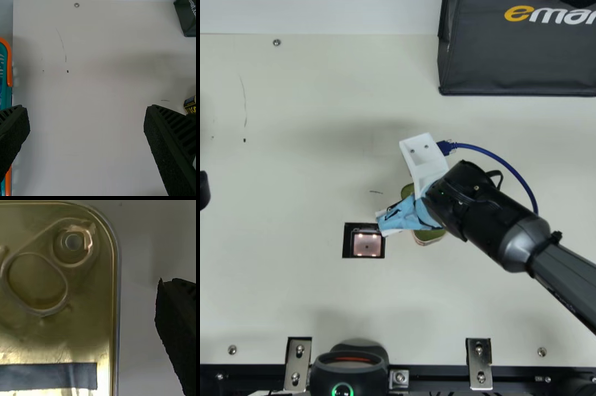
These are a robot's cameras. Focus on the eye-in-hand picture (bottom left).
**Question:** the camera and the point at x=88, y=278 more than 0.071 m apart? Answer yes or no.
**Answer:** yes

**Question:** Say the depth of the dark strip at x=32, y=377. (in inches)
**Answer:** Somewhere near 4.6 in.

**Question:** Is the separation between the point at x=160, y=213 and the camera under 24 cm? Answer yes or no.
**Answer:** yes

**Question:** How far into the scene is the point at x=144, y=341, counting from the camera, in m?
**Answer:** That's 0.161 m.

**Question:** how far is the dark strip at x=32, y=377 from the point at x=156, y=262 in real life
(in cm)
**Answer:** About 7.7 cm.

